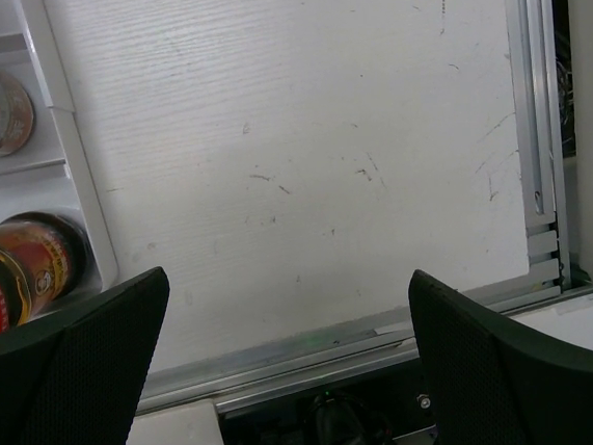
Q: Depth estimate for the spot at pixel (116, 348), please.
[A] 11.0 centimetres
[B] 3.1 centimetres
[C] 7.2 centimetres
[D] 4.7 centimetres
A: [A] 11.0 centimetres
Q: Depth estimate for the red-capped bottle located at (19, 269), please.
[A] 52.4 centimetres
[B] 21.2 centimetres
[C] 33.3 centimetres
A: [B] 21.2 centimetres
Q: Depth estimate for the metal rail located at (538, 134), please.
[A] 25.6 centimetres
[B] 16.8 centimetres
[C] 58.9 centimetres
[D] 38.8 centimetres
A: [D] 38.8 centimetres
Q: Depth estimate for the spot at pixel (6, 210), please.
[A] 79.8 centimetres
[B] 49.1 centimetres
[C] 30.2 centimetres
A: [C] 30.2 centimetres
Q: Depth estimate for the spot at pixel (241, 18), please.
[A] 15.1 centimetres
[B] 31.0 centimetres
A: [B] 31.0 centimetres
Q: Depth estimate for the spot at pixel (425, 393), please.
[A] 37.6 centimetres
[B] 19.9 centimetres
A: [A] 37.6 centimetres
